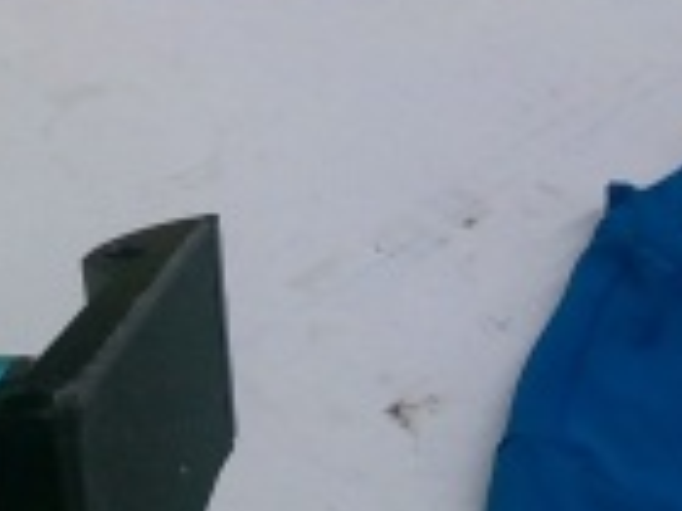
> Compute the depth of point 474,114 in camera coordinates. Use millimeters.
344
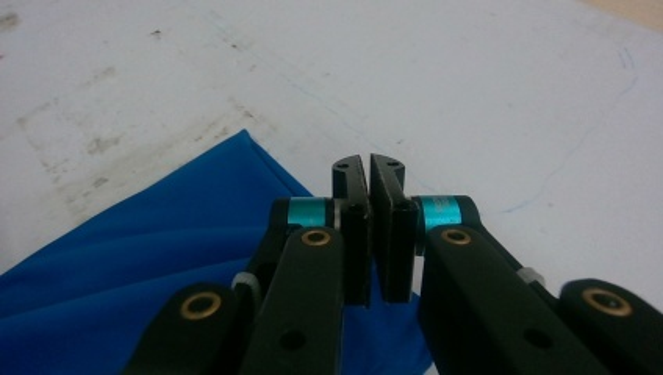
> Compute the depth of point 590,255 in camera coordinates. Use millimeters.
163
